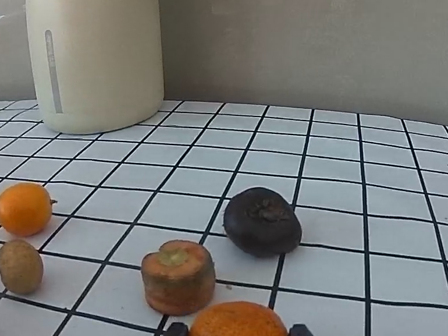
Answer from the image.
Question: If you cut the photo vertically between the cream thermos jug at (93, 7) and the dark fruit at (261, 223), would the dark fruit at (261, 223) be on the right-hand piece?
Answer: Yes

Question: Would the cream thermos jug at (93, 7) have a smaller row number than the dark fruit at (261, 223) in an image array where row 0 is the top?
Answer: Yes

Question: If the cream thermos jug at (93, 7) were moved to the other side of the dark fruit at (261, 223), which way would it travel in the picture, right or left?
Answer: Right

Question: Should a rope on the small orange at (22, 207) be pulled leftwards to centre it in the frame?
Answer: No

